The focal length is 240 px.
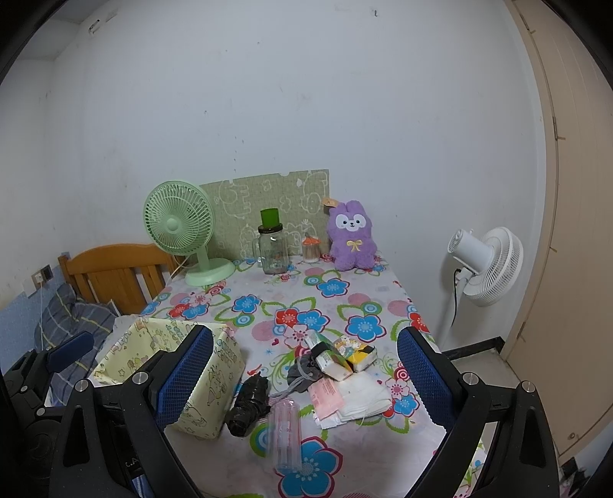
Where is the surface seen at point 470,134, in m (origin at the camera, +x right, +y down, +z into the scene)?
(0.617, -0.478, 0.617)

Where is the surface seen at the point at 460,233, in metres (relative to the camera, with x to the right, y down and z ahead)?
(0.508, -0.096, 0.646)

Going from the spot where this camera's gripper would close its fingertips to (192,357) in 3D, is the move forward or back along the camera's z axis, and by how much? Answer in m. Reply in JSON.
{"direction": "back", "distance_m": 0.041}

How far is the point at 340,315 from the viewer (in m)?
0.493

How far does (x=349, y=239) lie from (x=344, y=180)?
0.679 ft

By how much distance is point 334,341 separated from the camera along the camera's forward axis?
421 millimetres

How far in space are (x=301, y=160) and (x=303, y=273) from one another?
356mm

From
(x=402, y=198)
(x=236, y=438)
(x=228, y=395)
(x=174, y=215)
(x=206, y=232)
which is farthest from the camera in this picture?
(x=402, y=198)

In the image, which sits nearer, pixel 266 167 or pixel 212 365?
pixel 212 365

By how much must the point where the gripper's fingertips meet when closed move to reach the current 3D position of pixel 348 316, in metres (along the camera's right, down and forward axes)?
(0.091, 0.077, 0.358)

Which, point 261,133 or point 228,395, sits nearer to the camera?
point 228,395

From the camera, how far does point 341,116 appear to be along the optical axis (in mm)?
636

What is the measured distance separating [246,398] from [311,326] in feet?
0.713

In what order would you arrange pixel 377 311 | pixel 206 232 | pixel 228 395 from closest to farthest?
pixel 228 395
pixel 377 311
pixel 206 232

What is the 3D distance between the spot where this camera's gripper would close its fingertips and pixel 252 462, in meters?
0.241

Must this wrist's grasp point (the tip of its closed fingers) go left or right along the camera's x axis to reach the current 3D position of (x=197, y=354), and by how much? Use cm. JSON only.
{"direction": "left", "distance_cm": 4.9}

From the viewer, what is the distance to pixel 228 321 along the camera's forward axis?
0.502 metres

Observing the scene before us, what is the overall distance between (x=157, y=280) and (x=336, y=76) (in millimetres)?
1018

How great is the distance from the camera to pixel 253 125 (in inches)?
25.62

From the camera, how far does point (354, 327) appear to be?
0.449 metres

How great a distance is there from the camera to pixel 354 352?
341 mm

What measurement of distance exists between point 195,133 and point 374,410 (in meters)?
0.878

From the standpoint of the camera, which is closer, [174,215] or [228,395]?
[228,395]

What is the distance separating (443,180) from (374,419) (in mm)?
781

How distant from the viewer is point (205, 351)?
10.1 cm

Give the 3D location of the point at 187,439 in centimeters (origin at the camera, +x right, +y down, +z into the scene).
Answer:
(-16.7, 25.2, 23.5)

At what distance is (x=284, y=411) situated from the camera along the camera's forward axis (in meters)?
0.270
